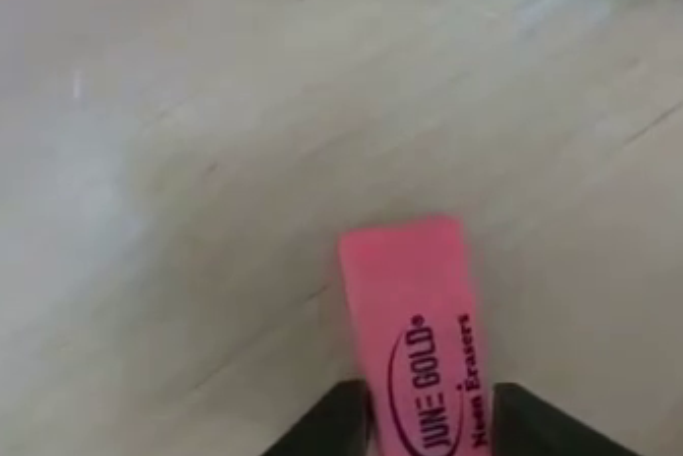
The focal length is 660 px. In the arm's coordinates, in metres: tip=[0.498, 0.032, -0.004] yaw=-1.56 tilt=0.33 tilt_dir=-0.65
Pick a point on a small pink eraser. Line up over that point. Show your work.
Small pink eraser: pixel (411, 298)
Spot straight below the gripper: (440, 411)
Error right in the image ≈ -0.008 m
Error up in the image ≈ 0.019 m
Image right, in the arm's axes = (cos(yaw), sin(yaw)) = (cos(-1.56), sin(-1.56)) = (0.011, -1.000)
Image up, in the arm's axes = (-sin(yaw), cos(yaw)) = (1.000, 0.011)
Move = error right × image right + error up × image up = -0.008 × (0.011, -1.000) + 0.019 × (1.000, 0.011) = (0.019, 0.008) m
Target = tip + move = (0.498, 0.032) + (0.019, 0.008) = (0.517, 0.040) m
Length of the move = √(0.019² + 0.008²) = 0.021 m
Lined up to begin with (within 0.02 m)? 0.021 ≥ 0.02, so no
